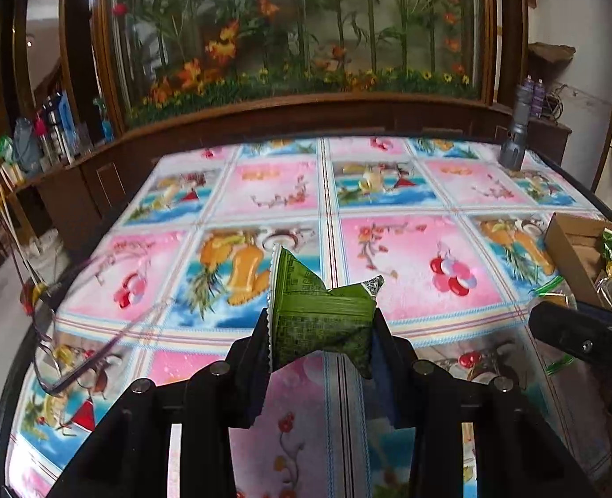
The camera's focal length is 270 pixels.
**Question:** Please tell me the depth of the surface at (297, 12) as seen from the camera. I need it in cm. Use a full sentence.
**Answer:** Relative to the camera, the surface at (297, 12) sits at a depth of 81.6 cm.

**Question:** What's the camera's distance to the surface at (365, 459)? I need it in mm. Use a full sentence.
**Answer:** Seen from the camera, the surface at (365, 459) lies at a depth of 113 mm.

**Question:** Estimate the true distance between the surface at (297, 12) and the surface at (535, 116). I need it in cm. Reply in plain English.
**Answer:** Straight-line distance, the surface at (297, 12) to the surface at (535, 116): 126.1 cm.

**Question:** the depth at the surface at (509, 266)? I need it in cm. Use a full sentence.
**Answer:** From the viewpoint of this photo, the surface at (509, 266) is 20.3 cm away.

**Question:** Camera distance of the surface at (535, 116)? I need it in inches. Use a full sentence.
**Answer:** Seen from the camera, the surface at (535, 116) lies at a depth of 35.6 in.

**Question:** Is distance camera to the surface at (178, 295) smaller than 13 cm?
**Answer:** no

